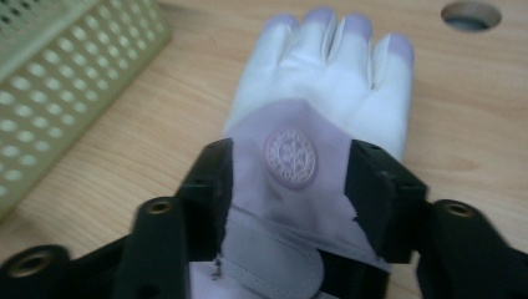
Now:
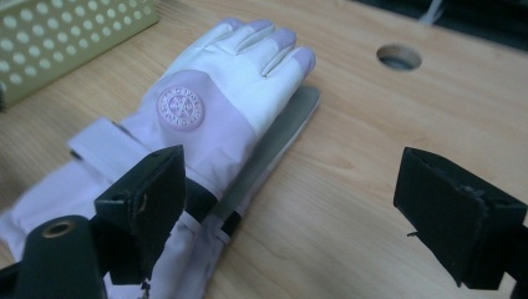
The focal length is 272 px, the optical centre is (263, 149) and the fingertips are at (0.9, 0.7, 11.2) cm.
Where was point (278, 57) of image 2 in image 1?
[370, 57]
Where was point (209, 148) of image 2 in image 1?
[341, 201]
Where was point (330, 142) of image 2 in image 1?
[436, 141]
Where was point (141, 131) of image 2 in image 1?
[249, 197]
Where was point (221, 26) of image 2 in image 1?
[278, 29]
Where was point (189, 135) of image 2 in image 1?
[311, 190]
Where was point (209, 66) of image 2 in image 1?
[302, 89]
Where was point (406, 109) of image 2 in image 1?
[509, 77]
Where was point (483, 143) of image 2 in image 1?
out of view
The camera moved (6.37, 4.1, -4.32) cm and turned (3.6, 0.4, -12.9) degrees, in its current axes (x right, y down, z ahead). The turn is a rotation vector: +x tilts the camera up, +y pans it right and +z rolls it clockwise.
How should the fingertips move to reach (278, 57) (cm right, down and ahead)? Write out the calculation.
In image 1: (370, 57)
Lens distortion: small
Without the rotation = (370, 57) rotated by (-3.6, -0.4, 12.9) degrees = (382, 101)
Disparity in x = 382 - 278 = 104 px
Pixels from centre = 382 - 263 = 119 px
Depth = (focal length * move right - pixels from centre * move ahead) / disparity = (272 * 6.37 - 119 * (-4.32)) / 104 = (1732.64 - (-514.08)) / 104 = 2246.72 / 104 = 21.6 cm
Right of the camera = (x - centre x) * depth / focal length = (278 - 263) * 21.6 / 272 = 1.2 cm
Down from the camera = (y - centre y) * depth / focal length = (57 - 149) * 21.6 / 272 = -7.3 cm
Offset = (right, down, depth) - fingertips = (1.2, -7.3, 21.6) - (0.9, 0.7, 11.2) = (0.3, -8.0, 10.4) cm
Would the fingertips close on that exact spot? no
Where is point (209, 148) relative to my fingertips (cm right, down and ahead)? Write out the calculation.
In image 1: (341, 201)
Lens distortion: small
Without the rotation = (341, 201) rotated by (-3.6, -0.4, 12.9) degrees = (325, 235)
Disparity in x = 325 - 209 = 116 px
Pixels from centre = 325 - 263 = 62 px
Depth = (focal length * move right - pixels from centre * move ahead) / disparity = (272 * 6.37 - 62 * (-4.32)) / 116 = (1732.64 - (-267.84)) / 116 = 2000.48 / 116 = 17.2 cm
Right of the camera = (x - centre x) * depth / focal length = (209 - 263) * 17.2 / 272 = -3.4 cm
Down from the camera = (y - centre y) * depth / focal length = (148 - 149) * 17.2 / 272 = -0.1 cm
Offset = (right, down, depth) - fingertips = (-3.4, -0.1, 17.2) - (0.9, 0.7, 11.2) = (-4.3, -0.8, 6.0) cm
Would the fingertips close on that exact spot? no
